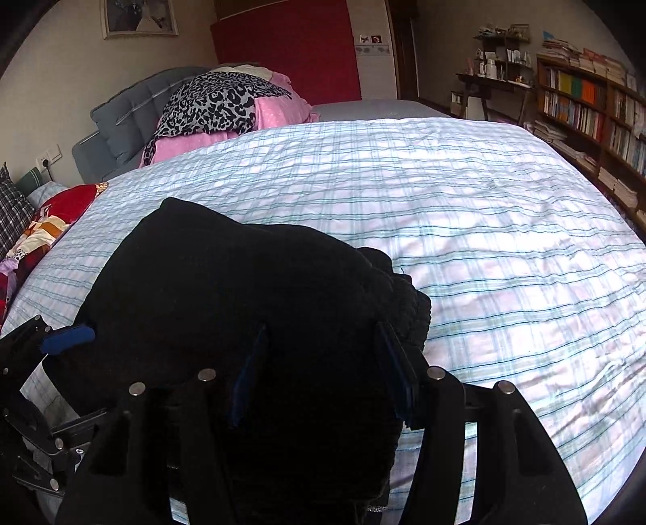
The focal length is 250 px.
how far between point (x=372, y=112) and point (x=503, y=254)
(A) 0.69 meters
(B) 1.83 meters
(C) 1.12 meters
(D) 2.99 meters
B

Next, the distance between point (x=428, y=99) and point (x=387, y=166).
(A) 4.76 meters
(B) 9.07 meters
A

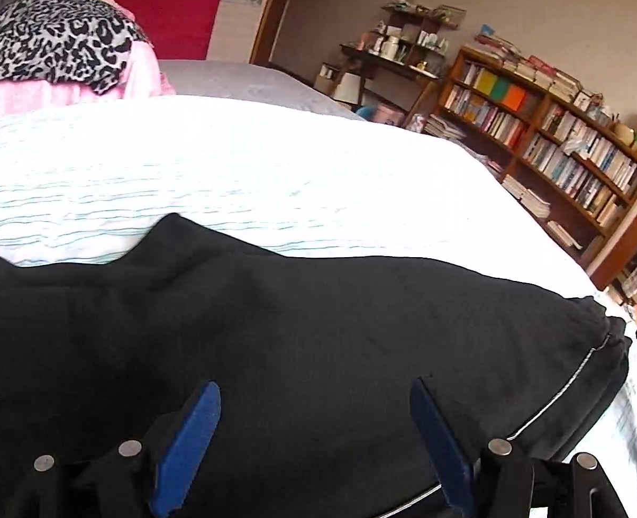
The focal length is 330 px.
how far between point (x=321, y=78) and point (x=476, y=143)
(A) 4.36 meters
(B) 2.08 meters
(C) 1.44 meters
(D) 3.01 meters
B

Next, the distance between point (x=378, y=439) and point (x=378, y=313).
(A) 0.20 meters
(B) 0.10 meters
B

